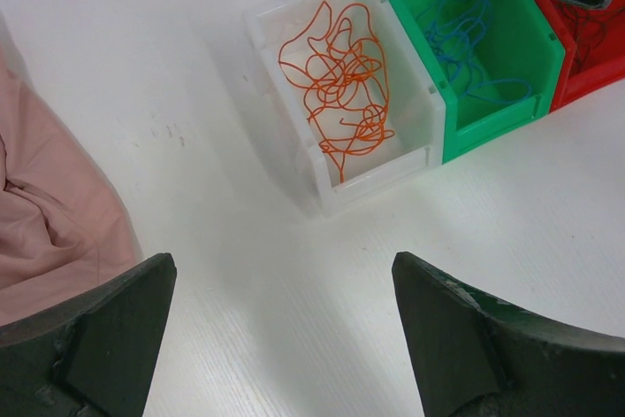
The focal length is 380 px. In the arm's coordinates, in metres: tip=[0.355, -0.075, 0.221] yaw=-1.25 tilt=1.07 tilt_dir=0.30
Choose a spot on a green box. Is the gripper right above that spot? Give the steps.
Green box: pixel (520, 51)
Going straight down, the gripper lands at: (276, 274)
Offset right in the picture ≈ 0.227 m
Offset up in the picture ≈ 0.200 m
Picture right, in the arm's axes = (cos(yaw), sin(yaw)) = (cos(-1.25), sin(-1.25)) = (0.315, -0.949)
Picture up, in the arm's axes = (-sin(yaw), cos(yaw)) = (0.949, 0.315)
Move = offset right × picture right + offset up × picture up = 0.227 × (0.315, -0.949) + 0.200 × (0.949, 0.315) = (0.261, -0.152) m
Goal = tip + move = (0.355, -0.075) + (0.261, -0.152) = (0.616, -0.227) m
Length of the move = √(0.261² + (-0.152)²) = 0.302 m
Lined up (within 0.02 m)? 0.302 ≥ 0.02, so no
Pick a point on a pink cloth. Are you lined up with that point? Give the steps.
Pink cloth: pixel (20, 241)
Going straight down, the gripper lands at: (276, 274)
Offset right in the picture ≈ -0.207 m
Offset up in the picture ≈ 0.027 m
Picture right, in the arm's axes = (cos(yaw), sin(yaw)) = (cos(-1.25), sin(-1.25)) = (0.315, -0.949)
Picture up, in the arm's axes = (-sin(yaw), cos(yaw)) = (0.949, 0.315)
Move = offset right × picture right + offset up × picture up = -0.207 × (0.315, -0.949) + 0.027 × (0.949, 0.315) = (-0.040, 0.205) m
Goal = tip + move = (0.355, -0.075) + (-0.040, 0.205) = (0.315, 0.130) m
Length of the move = √((-0.040)² + 0.205²) = 0.209 m
Lined up (within 0.02 m)? 0.209 ≥ 0.02, so no
